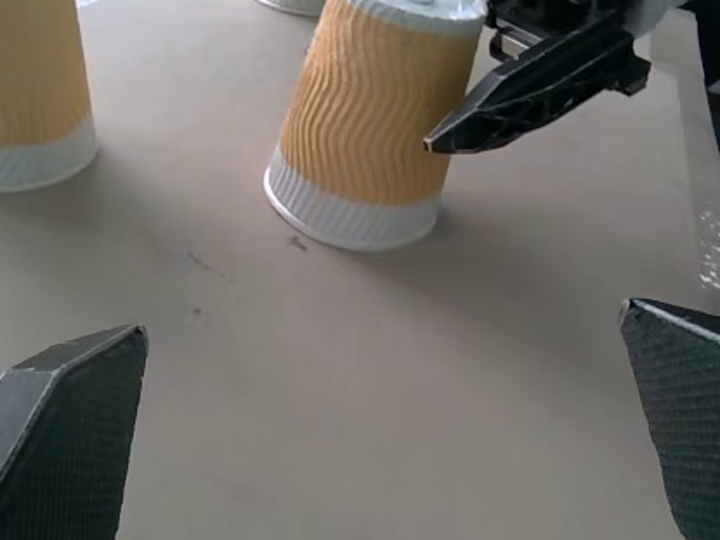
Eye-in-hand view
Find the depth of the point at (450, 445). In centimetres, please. Approx. 19.7 cm.
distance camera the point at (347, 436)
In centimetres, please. Approx. 18.9 cm.
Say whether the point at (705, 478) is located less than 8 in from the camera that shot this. Yes.
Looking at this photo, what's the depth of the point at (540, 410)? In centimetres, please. Approx. 21.7 cm.
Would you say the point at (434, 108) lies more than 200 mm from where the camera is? Yes.
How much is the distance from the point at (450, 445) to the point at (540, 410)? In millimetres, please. Approx. 37 mm.
